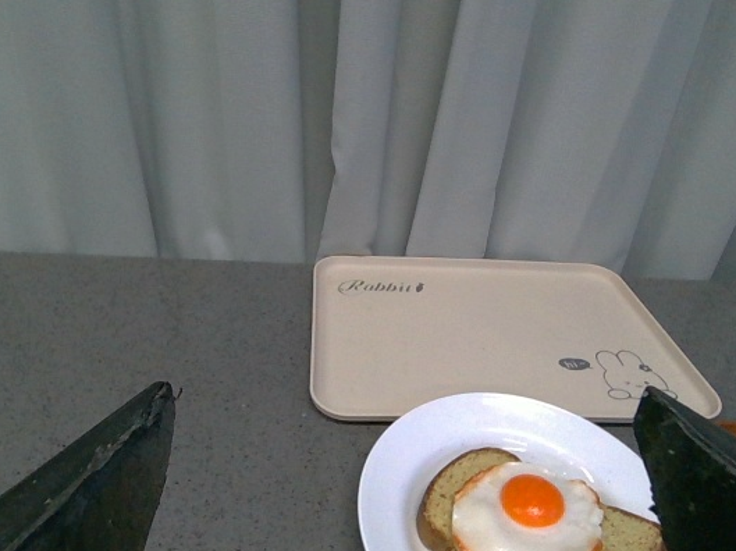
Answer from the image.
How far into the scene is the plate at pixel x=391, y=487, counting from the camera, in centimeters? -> around 38.2 centimeters
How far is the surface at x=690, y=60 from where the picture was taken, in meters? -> around 0.600 meters
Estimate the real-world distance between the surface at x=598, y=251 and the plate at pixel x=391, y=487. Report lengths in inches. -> around 18.7 inches
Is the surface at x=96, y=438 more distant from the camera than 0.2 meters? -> no
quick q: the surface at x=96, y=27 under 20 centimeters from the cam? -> no
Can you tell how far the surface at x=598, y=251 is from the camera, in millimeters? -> around 721 millimeters
